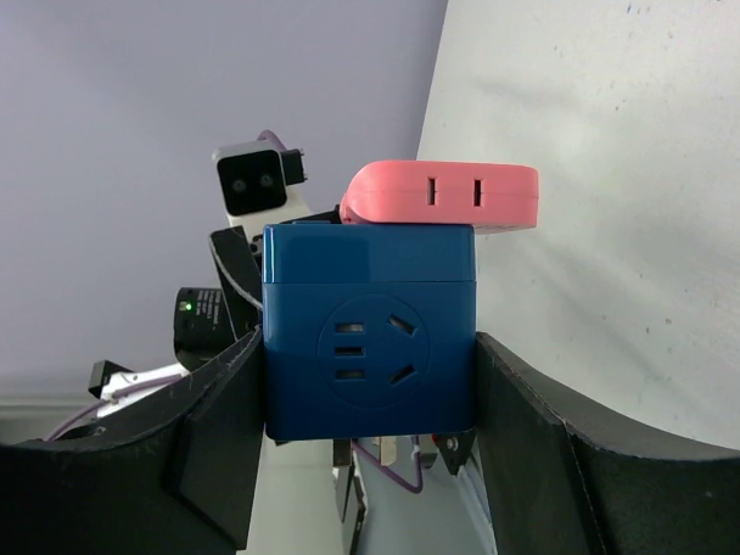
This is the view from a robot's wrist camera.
Identify the one closer to the camera: the spot at pixel <590, 419> or the dark blue socket cube at <369, 338>.
Answer: the spot at pixel <590, 419>
Camera-to-spot at pixel <352, 269> range?
Answer: 12.5 centimetres
the spot at pixel <582, 235> further than 27 centimetres from cam
(Y/N)
Answer: Y
How far away does the spot at pixel <258, 230> sit from the point where this was shot?
Answer: 31.7 centimetres
Where along the depth axis is the spot at pixel <547, 286>, counting from the camera?
Answer: 37.7 centimetres
Tell me how far it is between the spot at pixel <179, 121> and the spot at pixel <590, 419>.
Answer: 67.4 centimetres
Where along the depth axis is the spot at pixel <179, 121>, counting from the camera?
Answer: 64.1 centimetres
